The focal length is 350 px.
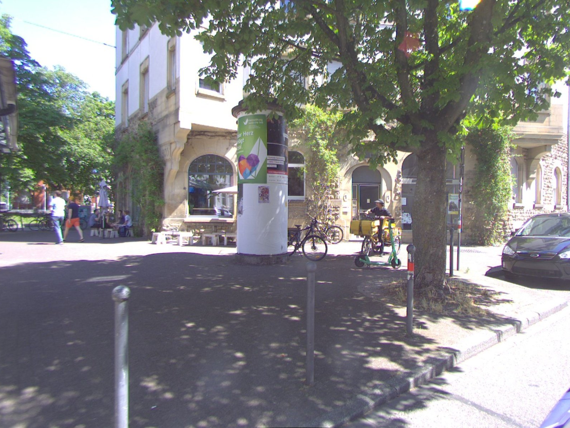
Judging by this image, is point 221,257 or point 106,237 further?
point 106,237

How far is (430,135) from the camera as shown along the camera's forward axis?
5613mm

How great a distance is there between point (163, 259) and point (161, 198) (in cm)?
520

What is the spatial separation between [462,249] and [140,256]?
10399 mm

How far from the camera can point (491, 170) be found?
1442 centimetres

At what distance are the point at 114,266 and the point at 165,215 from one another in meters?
6.05

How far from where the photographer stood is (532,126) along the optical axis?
48.2ft

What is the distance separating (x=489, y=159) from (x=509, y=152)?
1.09 metres

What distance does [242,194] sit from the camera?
9.01 meters

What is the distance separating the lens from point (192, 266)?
8.40m

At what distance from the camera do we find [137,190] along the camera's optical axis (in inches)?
620

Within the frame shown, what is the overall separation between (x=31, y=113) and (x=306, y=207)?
46.1 feet

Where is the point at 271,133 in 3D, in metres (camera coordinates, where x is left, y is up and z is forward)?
(0.33, 1.94, 8.87)

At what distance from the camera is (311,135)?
14277mm

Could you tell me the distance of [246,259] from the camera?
8.92 meters

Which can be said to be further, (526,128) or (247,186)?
(526,128)

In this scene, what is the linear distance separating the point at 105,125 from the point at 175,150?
25.7 metres

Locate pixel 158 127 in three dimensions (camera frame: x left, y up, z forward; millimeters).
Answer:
(5048, 3318, 14330)

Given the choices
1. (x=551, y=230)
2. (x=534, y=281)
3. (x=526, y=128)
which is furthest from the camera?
(x=526, y=128)

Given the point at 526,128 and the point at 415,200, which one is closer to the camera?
the point at 415,200

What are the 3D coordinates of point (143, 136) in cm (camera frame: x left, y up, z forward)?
(554, 294, 1407)

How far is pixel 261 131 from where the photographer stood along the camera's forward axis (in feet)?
29.0

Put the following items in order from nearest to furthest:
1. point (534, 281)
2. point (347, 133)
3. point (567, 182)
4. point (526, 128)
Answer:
point (347, 133)
point (534, 281)
point (526, 128)
point (567, 182)
